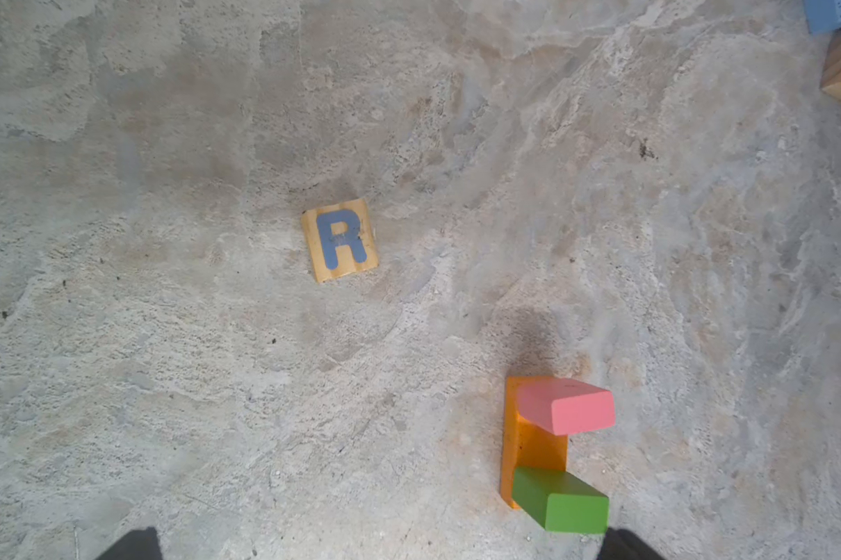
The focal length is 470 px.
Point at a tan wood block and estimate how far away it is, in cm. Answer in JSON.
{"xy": [339, 231], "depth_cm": 20.9}
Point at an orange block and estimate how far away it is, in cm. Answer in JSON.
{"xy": [534, 448], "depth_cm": 22.8}
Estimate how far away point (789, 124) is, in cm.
27.5
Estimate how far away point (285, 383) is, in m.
0.22
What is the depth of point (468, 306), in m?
0.24
